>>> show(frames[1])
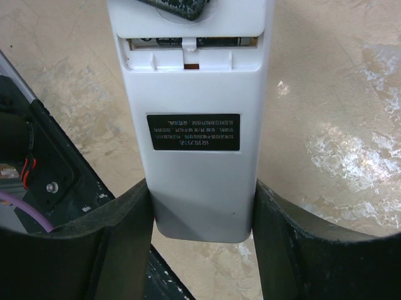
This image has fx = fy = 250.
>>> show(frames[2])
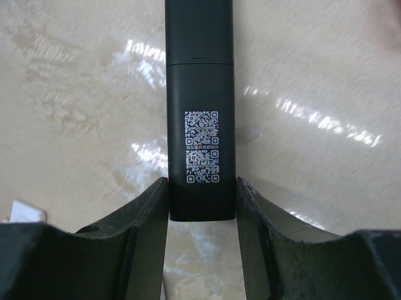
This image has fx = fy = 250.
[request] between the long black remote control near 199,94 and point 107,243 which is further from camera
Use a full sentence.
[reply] Looking at the long black remote control near 199,94 and point 107,243, the one further back is the long black remote control near 199,94.
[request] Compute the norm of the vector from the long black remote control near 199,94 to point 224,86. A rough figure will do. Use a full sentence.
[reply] As the crow flies, the long black remote control near 199,94 to point 224,86 is 14 millimeters.
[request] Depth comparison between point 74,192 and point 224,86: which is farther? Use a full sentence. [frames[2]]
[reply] For point 74,192 versus point 224,86, the deeper object is point 74,192.
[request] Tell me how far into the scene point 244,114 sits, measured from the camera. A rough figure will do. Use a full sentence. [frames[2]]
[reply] The distance between the camera and point 244,114 comes out to 165 millimeters.
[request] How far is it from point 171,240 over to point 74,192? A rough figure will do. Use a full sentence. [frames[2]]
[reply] The direct distance between point 171,240 and point 74,192 works out to 88 millimeters.
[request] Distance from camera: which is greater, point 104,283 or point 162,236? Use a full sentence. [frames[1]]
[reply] Checking point 104,283 against point 162,236, the farther from the camera turns out to be point 162,236.
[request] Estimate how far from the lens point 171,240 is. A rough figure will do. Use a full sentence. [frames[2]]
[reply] Looking through the camera, point 171,240 is about 190 millimeters away.
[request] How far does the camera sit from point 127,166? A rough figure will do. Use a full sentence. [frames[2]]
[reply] The z-distance from the camera to point 127,166 is 187 millimeters.
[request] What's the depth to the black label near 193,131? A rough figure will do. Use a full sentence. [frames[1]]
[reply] The camera depth at the black label near 193,131 is 101 millimeters.
